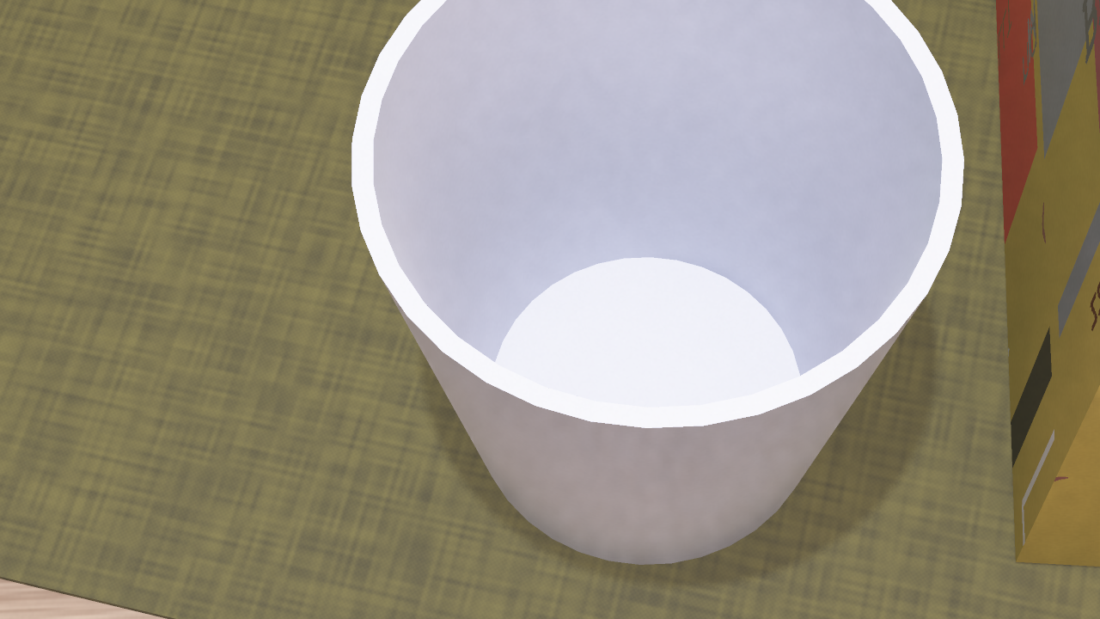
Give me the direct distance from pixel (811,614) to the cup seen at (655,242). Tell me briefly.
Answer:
Estimated: 0.071 m.
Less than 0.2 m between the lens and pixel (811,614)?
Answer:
no
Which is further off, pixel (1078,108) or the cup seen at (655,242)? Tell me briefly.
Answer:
My answer is the cup seen at (655,242).
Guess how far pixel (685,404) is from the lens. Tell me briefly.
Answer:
Estimated at 0.367 m.
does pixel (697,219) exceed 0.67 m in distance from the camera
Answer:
no
